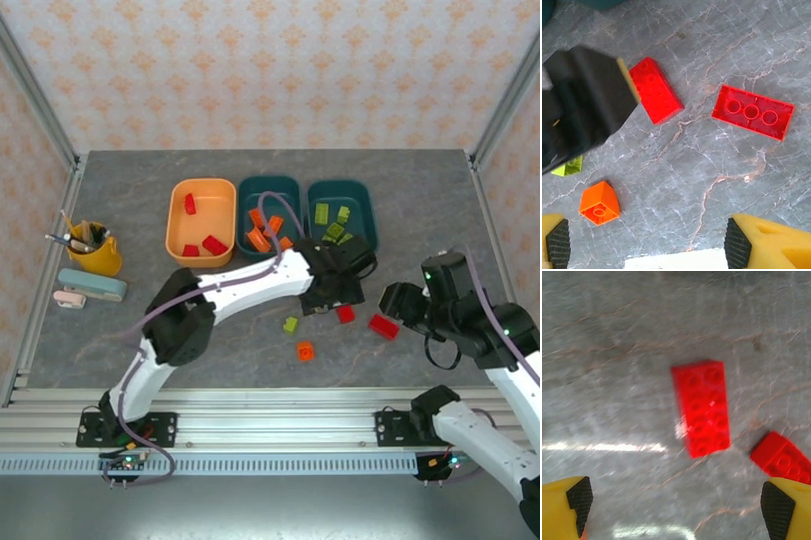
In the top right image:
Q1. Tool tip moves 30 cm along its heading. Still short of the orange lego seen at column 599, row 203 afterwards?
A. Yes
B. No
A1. B

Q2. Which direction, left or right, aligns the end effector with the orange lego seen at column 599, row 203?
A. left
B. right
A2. A

